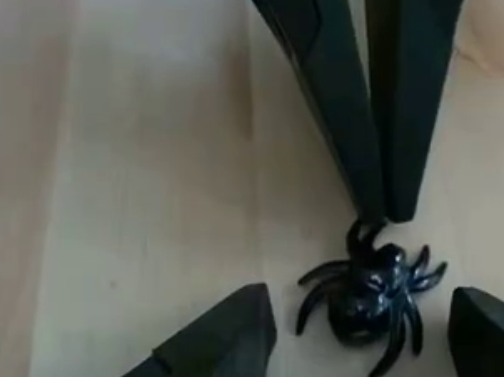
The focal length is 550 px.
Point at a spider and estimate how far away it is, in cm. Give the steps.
Pixel: (369, 284)
Opposite edges: (323, 265), (423, 328)
Size in pixels = sqrt((423 - 323)^2 + (328 - 265)^2) = 118 px
Real size ≈ 2.1 cm
Distance from the camera = focal length * real size / size in pixels = 550 * 2.1 / 118 = 9.8 cm
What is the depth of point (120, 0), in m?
0.125
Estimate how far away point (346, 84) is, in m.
0.092
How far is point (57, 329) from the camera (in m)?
0.094
